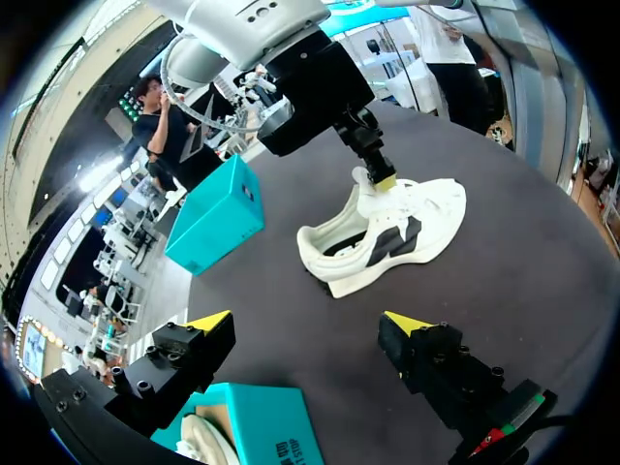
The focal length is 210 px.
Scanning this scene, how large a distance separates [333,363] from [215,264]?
18.12 inches

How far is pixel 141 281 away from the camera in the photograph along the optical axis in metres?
3.32

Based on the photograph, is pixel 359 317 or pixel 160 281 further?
pixel 160 281

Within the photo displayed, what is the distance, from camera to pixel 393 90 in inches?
66.57

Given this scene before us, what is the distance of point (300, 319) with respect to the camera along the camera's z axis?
33.2 cm

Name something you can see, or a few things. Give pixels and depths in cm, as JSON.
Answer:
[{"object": "shoe", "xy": [387, 237], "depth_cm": 25.4}]

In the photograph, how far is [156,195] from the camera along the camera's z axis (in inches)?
177.46

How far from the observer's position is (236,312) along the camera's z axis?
0.42 metres

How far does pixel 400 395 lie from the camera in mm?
184

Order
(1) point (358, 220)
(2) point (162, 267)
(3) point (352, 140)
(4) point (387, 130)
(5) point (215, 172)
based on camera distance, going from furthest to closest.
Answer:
(2) point (162, 267), (5) point (215, 172), (4) point (387, 130), (1) point (358, 220), (3) point (352, 140)

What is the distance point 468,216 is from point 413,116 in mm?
457

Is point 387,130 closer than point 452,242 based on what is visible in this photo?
No

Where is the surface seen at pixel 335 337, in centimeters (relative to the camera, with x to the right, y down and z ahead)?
(4.2, 15.2, 28.3)

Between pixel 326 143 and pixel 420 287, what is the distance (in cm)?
59.8

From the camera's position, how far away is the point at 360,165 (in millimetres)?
508

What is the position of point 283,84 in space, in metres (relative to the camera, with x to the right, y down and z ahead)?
(-0.019, -0.117, 0.124)

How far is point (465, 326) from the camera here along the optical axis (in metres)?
0.19

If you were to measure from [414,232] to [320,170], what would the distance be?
40.4cm
